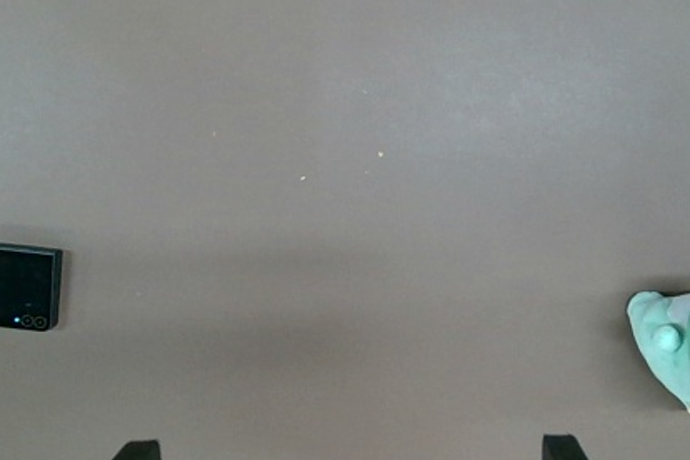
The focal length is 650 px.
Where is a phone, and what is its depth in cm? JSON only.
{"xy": [24, 289], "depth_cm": 64.0}
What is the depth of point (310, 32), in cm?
62.9
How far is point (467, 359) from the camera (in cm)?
65.9
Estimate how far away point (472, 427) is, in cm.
66.6
